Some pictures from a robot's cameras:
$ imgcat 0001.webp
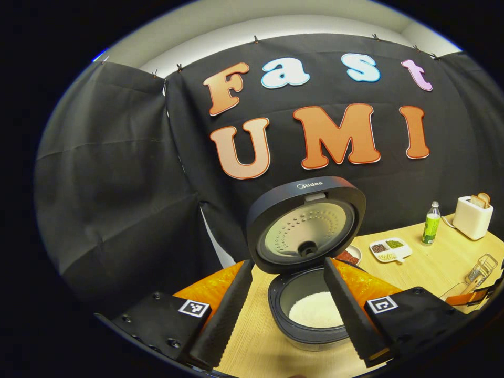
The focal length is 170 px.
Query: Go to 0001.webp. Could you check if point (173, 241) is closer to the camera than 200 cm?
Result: Yes.
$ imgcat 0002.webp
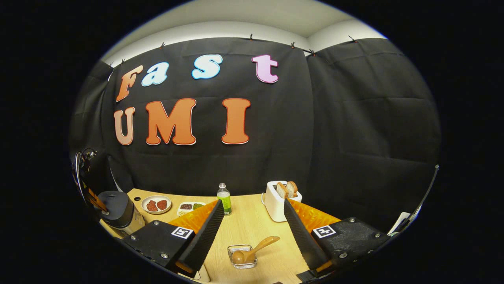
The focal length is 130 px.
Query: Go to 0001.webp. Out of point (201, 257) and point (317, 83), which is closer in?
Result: point (317, 83)
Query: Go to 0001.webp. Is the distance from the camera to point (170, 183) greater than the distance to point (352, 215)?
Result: Yes.
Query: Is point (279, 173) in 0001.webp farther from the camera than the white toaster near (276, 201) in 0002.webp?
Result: Yes.
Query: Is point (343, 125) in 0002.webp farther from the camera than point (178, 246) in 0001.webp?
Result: No.
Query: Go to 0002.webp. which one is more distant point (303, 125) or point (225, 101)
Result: point (303, 125)
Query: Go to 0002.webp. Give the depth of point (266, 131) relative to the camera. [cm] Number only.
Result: 78.6
